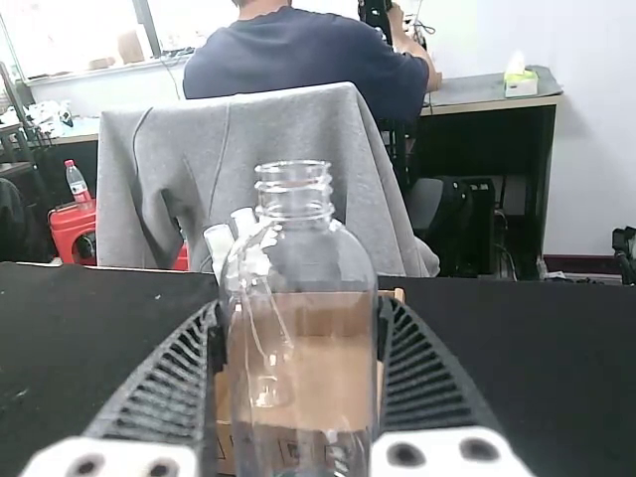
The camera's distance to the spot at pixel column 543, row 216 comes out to 1.30 m.
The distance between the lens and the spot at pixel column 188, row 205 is 0.70 m.
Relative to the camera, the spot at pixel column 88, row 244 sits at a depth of 1.36 m.
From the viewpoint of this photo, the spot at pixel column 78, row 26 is 1.63 m away.
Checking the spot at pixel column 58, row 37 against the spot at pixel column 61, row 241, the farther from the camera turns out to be the spot at pixel column 58, row 37.
